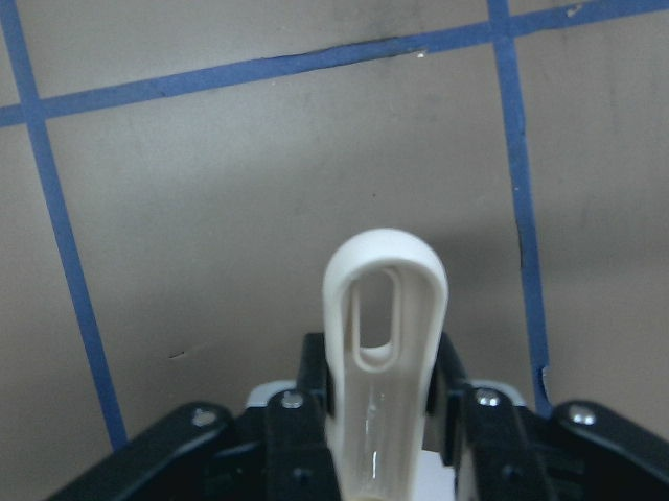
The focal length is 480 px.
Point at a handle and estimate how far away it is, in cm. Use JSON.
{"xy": [382, 381], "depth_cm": 15.4}
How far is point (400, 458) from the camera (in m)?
0.164
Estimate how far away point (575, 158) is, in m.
0.239
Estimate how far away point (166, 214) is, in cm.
25.4
